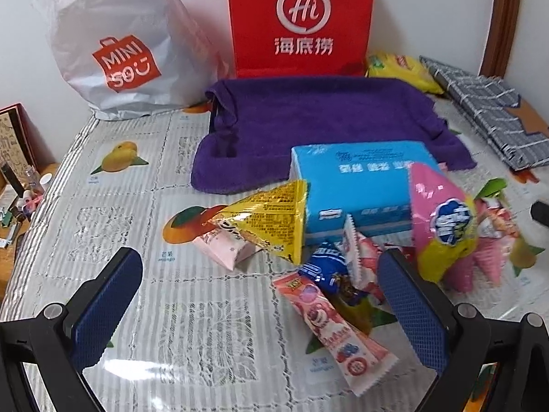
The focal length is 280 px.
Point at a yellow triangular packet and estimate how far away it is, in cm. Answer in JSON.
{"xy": [268, 218], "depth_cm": 22.9}
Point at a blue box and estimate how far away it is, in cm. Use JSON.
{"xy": [358, 178], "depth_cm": 24.4}
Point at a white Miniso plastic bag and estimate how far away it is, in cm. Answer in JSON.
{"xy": [127, 45], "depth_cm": 35.4}
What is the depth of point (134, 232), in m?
0.278
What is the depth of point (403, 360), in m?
0.168
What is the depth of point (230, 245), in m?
0.240
